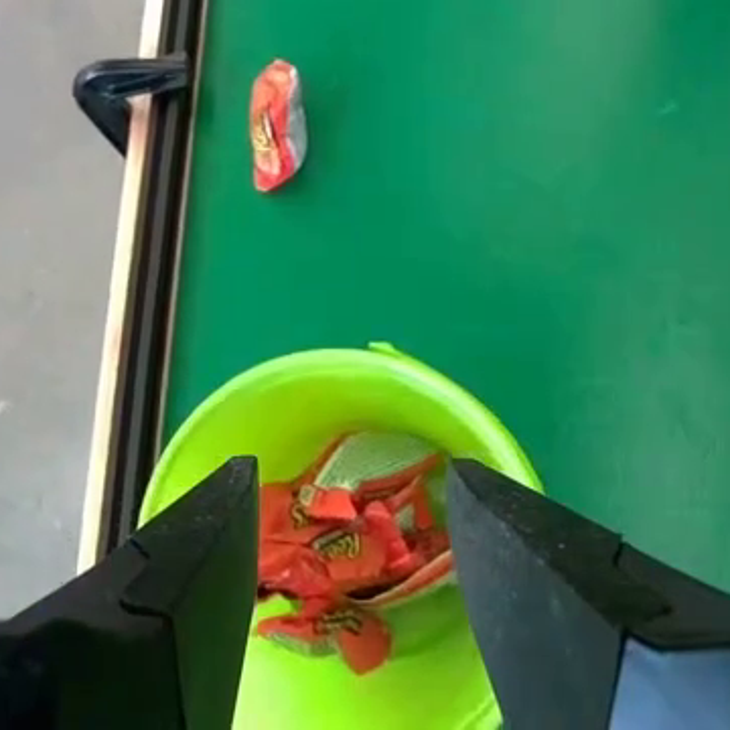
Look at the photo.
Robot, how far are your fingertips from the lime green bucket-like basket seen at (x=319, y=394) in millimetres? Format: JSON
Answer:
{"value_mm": 157}
